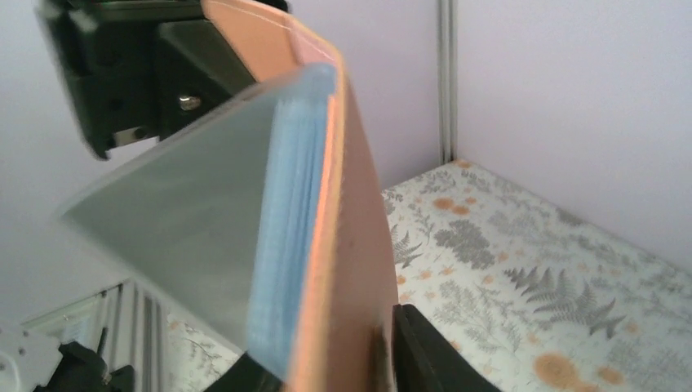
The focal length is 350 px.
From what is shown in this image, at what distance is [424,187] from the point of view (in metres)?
0.776

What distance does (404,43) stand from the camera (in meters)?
0.701

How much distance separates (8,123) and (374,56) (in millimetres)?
592

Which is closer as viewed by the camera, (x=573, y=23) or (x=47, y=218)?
(x=573, y=23)

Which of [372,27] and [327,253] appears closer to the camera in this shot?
[327,253]

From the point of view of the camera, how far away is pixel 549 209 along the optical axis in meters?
0.647

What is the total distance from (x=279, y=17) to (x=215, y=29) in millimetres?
24

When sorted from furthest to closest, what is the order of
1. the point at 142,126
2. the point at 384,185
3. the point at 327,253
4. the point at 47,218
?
1. the point at 384,185
2. the point at 47,218
3. the point at 142,126
4. the point at 327,253

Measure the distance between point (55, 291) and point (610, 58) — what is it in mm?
971

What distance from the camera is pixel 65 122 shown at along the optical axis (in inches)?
20.47

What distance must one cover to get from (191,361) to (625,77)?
2.392ft

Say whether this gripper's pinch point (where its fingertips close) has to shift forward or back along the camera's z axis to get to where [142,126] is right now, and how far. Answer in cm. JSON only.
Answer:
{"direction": "forward", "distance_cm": 4.7}

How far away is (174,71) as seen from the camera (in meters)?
0.126

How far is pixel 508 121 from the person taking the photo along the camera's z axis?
0.684 m

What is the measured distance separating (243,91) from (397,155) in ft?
2.366

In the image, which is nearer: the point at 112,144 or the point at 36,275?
the point at 112,144

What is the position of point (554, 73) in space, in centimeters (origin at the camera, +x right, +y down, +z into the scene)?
(33.6, -20.3, 56.3)

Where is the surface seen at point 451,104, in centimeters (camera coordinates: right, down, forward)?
(23.9, -21.6, 80.1)

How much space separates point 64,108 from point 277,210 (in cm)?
61.3

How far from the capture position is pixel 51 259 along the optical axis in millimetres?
596

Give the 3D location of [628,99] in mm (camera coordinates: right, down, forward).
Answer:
(389, -138, 479)

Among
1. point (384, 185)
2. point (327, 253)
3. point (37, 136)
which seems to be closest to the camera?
point (327, 253)

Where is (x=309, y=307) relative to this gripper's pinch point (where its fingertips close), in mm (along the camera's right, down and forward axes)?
(-9, -15, -34)

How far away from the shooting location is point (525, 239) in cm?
59.5

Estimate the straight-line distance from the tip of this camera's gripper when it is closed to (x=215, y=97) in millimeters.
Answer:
89

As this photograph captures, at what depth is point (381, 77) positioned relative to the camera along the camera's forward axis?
0.713 metres

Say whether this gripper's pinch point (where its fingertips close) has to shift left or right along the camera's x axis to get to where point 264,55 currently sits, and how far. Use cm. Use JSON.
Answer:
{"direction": "left", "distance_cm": 3.3}
